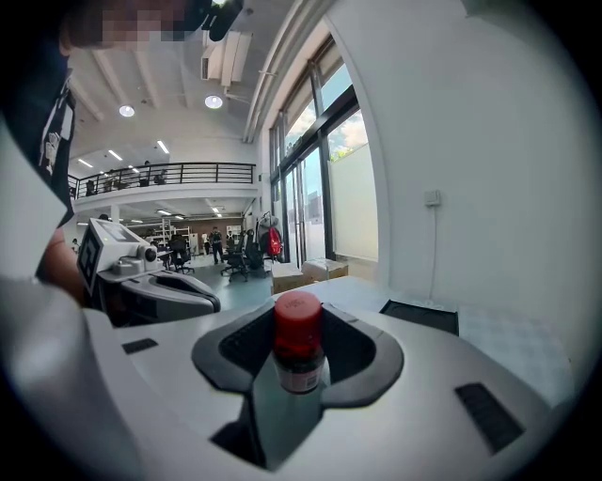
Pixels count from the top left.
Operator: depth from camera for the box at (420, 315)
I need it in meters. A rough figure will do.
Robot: 0.34
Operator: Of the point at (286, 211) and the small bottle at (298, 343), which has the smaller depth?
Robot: small bottle at (298, 343)
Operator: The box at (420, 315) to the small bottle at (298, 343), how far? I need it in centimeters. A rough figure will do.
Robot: 49
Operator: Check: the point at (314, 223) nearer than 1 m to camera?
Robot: no
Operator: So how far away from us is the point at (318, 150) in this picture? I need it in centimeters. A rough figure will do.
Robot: 205
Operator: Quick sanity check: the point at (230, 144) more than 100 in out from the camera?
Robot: yes
